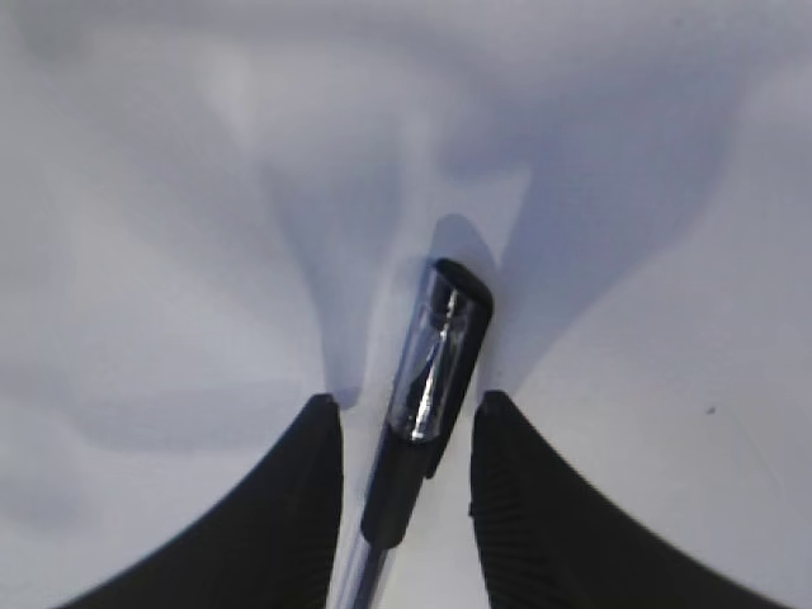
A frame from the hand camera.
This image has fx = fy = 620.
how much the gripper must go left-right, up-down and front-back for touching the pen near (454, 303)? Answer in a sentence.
Relative to the jaws and in their own frame, the pen is 0.4 inches to the right, 1.0 inches up and 0.1 inches back.
